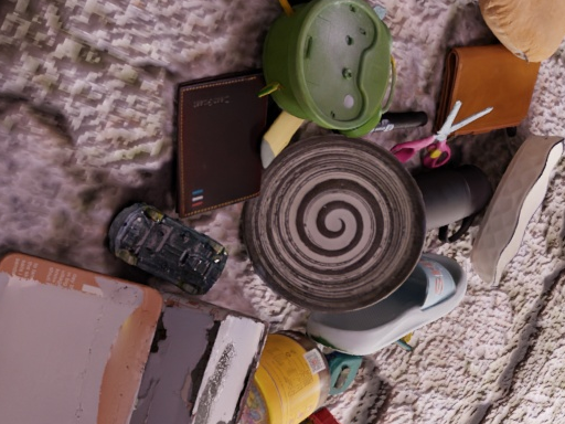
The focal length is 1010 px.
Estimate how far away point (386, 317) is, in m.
1.071
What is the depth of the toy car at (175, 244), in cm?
89.3
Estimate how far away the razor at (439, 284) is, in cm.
127.3
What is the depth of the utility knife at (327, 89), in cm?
94.8
